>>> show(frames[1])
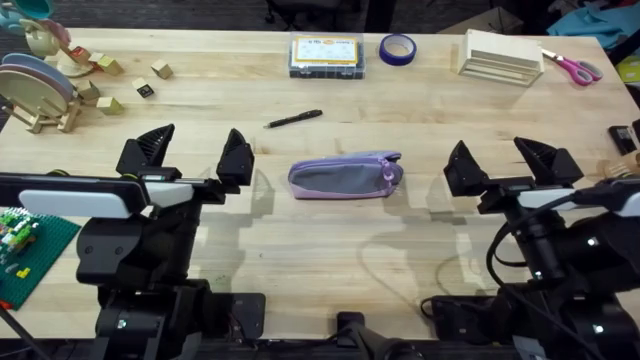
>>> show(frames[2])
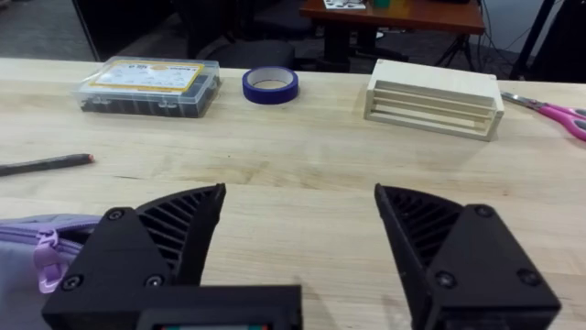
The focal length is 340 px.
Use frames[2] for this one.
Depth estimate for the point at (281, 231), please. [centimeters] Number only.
35.5
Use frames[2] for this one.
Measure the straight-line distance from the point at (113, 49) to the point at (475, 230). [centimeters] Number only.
320.9
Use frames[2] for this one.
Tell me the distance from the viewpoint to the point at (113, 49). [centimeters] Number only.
275.9
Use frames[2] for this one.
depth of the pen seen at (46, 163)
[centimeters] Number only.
42.2
